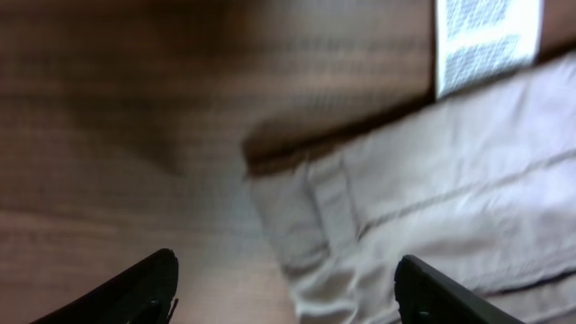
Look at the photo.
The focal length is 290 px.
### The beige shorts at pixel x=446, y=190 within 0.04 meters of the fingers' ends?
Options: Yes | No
No

